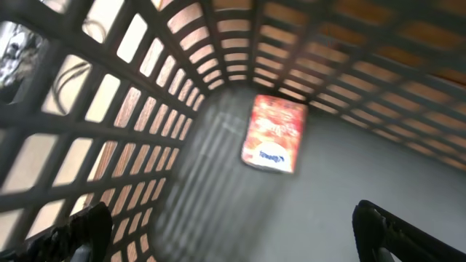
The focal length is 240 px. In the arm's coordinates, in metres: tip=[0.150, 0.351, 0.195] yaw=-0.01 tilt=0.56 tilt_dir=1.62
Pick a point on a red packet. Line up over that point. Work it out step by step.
Red packet: pixel (271, 145)
Going straight down, the gripper lands at: (238, 176)
Gap right in the image ≈ 0.035 m
Gap up in the image ≈ 0.034 m
Image right, in the arm's axes = (cos(yaw), sin(yaw)) = (cos(-0.01), sin(-0.01)) = (1.000, -0.010)
Image up, in the arm's axes = (-sin(yaw), cos(yaw)) = (0.010, 1.000)
Move = gap right * image right + gap up * image up = 0.035 * (1.000, -0.010) + 0.034 * (0.010, 1.000) = (0.035, 0.034) m
New position = tip + move = (0.150, 0.351) + (0.035, 0.034) = (0.185, 0.385) m
Length of the move = sqrt(0.035^2 + 0.034^2) = 0.049 m
Lined up to begin with (within 0.02 m)? 0.049 >= 0.02, so no
